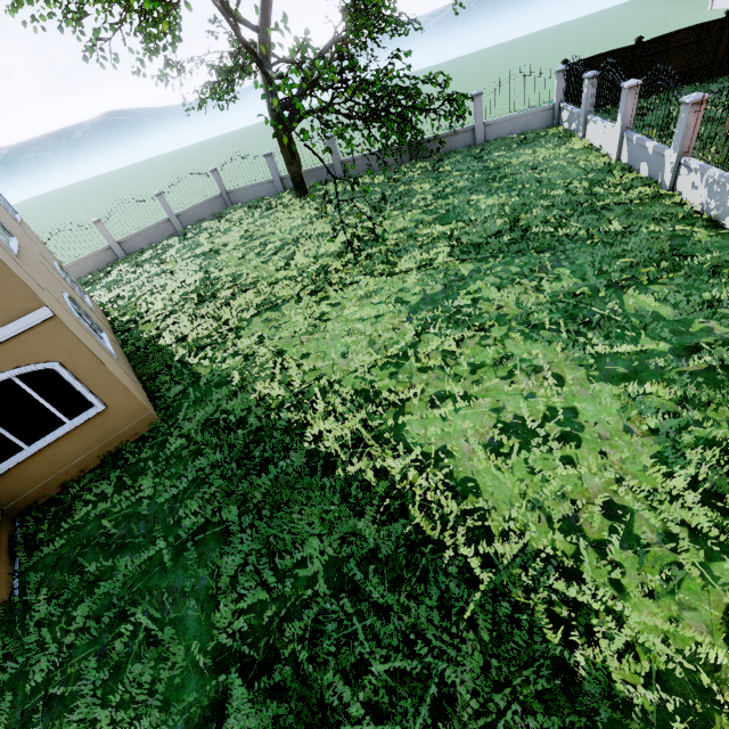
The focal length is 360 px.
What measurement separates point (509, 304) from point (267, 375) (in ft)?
20.1

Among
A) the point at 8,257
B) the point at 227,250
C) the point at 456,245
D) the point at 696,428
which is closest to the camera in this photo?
the point at 696,428

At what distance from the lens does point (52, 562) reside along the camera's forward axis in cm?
663

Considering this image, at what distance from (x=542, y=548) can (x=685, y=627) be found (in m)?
1.51

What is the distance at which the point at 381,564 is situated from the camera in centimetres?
528

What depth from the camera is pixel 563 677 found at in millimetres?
3984

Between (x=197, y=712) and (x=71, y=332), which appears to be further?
(x=71, y=332)

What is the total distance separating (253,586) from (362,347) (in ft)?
17.2

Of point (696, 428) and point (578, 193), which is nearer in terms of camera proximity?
point (696, 428)

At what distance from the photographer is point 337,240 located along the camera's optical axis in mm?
14000

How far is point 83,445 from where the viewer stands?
26.0ft

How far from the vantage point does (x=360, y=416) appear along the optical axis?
718 centimetres

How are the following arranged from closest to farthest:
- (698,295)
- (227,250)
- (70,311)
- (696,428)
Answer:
(696,428), (698,295), (70,311), (227,250)

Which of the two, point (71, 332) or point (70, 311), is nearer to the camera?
point (71, 332)

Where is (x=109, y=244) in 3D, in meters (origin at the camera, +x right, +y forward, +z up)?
(-13.91, 19.92, 6.57)

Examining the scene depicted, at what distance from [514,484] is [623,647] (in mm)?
2184

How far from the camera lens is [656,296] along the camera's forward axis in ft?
24.8

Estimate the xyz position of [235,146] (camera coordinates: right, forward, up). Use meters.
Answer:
(-17.90, 50.47, 30.20)

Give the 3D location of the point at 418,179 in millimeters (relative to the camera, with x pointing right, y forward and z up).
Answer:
(2558, 17234, 8752)

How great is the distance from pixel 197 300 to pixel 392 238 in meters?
7.45

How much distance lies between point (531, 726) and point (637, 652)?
1470 millimetres

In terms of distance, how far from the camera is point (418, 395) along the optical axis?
7.25 m

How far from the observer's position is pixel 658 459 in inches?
210
